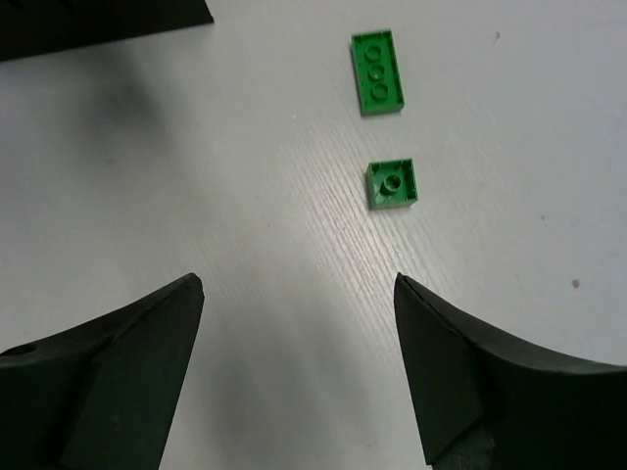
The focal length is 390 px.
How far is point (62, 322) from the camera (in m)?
0.296
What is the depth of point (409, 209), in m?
0.298
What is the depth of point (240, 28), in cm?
31.7
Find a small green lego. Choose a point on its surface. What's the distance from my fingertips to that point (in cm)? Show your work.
Where the fingertips would meet: at (297, 283), depth ≈ 14.9 cm
Small green lego: at (393, 188), depth ≈ 28.8 cm
Forward = object depth - fingertip depth = 28.8 - 14.9 = 13.9 cm
Right of the fingertips ≈ 6.6 cm
Down from the fingertips ≈ -5.6 cm
Straight-line distance = √(forward² + right² + down²) = √(13.9² + 6.6² + (-5.6)²) = 16.4 cm
